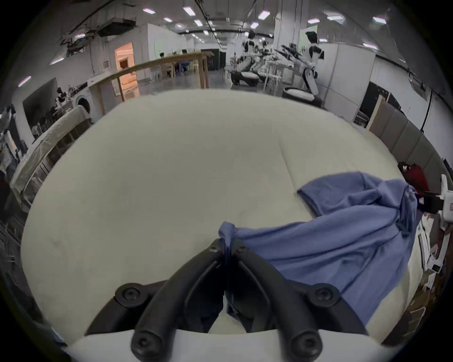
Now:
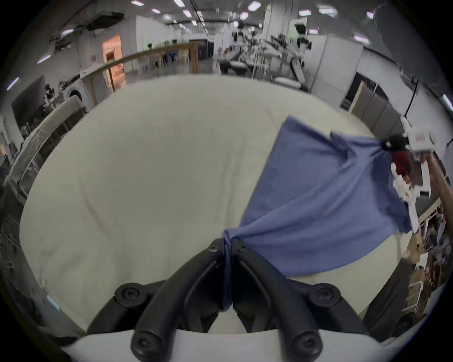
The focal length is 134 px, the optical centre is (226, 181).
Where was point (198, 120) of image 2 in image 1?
[188, 169]
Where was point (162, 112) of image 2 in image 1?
[147, 148]
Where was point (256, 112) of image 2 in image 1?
[270, 149]
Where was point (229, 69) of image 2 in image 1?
[240, 80]
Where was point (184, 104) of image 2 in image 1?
[175, 136]
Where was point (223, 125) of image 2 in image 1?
[220, 181]
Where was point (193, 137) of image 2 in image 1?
[176, 206]
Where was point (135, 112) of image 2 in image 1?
[120, 144]
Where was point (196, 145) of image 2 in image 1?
[178, 223]
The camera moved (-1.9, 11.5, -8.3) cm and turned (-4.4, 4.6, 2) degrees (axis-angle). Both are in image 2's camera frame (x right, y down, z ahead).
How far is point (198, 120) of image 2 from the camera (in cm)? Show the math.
Same point in image 1: (188, 169)
Lens distortion: too large to triangulate
Estimated depth ≈ 30.7 cm
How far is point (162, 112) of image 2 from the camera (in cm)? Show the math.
Same point in image 1: (147, 148)
Lens distortion: too large to triangulate
Estimated depth ≈ 33.5 cm
